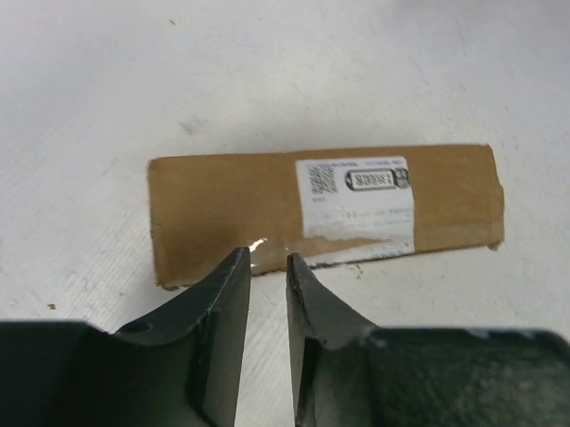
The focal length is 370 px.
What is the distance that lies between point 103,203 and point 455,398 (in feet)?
0.868

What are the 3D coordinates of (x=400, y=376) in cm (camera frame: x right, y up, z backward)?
(1.0, -1.3, -3.1)

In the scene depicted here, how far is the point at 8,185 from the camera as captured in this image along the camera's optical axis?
9.36 inches

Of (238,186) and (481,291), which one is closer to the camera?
(238,186)

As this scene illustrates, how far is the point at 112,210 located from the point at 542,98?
1.393 ft

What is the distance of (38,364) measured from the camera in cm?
3.1

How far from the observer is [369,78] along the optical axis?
0.327 metres

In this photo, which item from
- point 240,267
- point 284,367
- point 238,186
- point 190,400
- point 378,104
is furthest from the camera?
point 378,104

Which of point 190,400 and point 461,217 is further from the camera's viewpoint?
point 461,217

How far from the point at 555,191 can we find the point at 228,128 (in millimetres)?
335

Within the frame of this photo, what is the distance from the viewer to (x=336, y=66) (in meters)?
0.319

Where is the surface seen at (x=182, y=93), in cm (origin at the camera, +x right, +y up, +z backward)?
(-7.7, 9.0, -27.8)

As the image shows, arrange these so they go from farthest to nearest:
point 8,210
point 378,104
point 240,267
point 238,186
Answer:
point 378,104, point 8,210, point 238,186, point 240,267

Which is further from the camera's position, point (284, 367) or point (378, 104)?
point (378, 104)

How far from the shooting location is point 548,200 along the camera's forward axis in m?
0.374

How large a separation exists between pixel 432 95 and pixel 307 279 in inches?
11.74

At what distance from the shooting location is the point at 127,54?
26.8 centimetres

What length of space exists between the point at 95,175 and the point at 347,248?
0.582 ft

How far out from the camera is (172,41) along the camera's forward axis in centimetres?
27.9

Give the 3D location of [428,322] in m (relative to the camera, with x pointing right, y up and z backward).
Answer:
(0.124, -0.094, -0.319)

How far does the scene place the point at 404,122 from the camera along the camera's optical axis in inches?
13.11

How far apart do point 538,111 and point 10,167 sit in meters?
0.470

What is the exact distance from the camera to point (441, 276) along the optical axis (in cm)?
32.8
